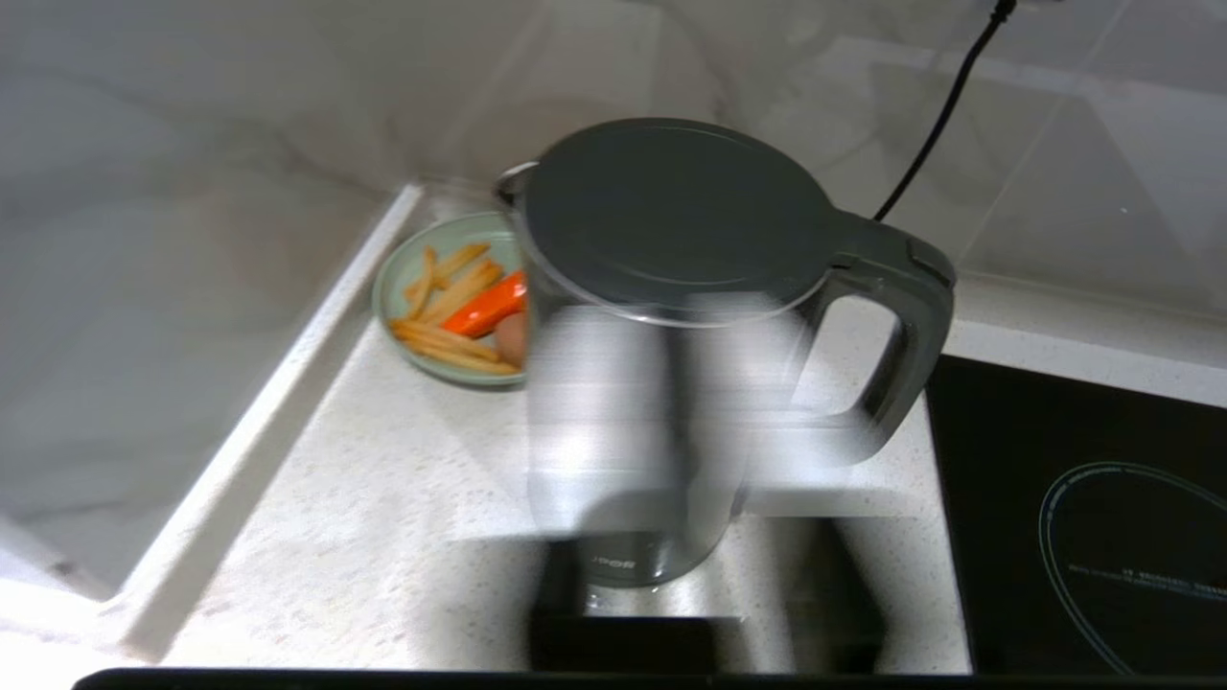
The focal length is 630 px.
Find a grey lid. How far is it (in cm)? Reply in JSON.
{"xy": [671, 209], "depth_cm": 25.5}
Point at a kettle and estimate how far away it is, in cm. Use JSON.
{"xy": [692, 247], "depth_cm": 24.2}
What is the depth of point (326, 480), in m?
0.420
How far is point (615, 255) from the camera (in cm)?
23.7
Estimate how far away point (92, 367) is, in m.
0.282
